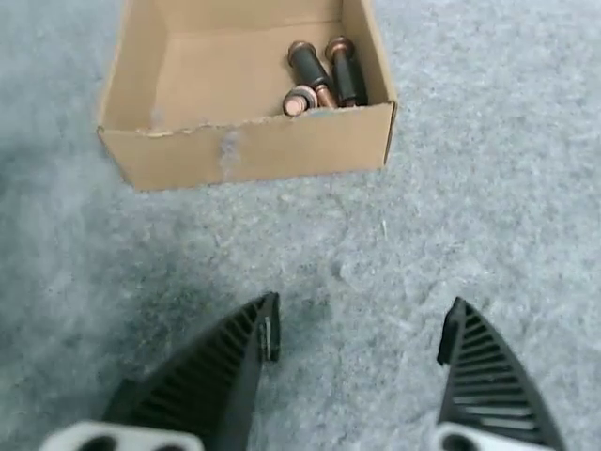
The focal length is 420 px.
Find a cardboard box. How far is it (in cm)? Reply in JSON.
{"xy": [201, 77], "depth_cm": 30.0}
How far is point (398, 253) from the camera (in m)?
0.221
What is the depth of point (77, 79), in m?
0.307
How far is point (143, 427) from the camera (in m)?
0.076
